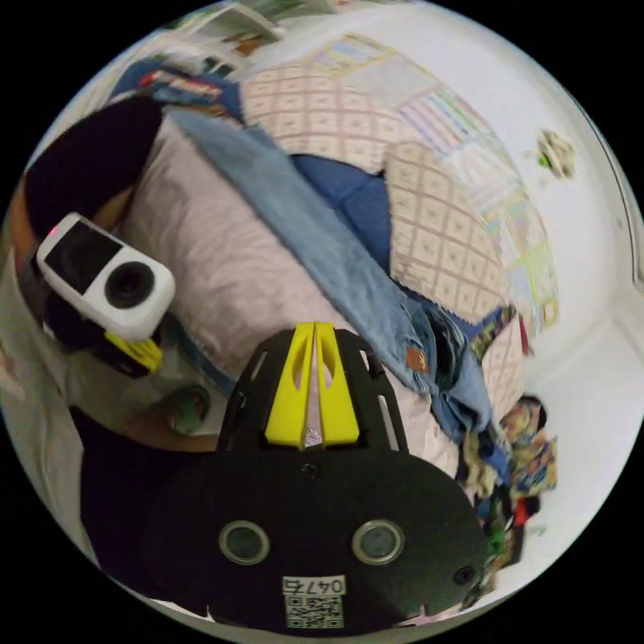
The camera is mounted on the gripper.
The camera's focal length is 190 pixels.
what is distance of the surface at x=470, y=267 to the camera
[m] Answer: 0.78 meters.
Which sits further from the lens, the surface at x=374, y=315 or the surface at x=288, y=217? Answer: The surface at x=374, y=315.
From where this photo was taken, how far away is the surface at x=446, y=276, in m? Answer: 0.78 meters.
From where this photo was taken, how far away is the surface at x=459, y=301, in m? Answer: 0.83 meters.
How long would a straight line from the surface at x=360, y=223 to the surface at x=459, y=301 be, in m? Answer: 0.64 meters.
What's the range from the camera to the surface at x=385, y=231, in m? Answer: 0.73 meters.
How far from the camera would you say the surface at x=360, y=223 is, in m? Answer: 0.75 meters.
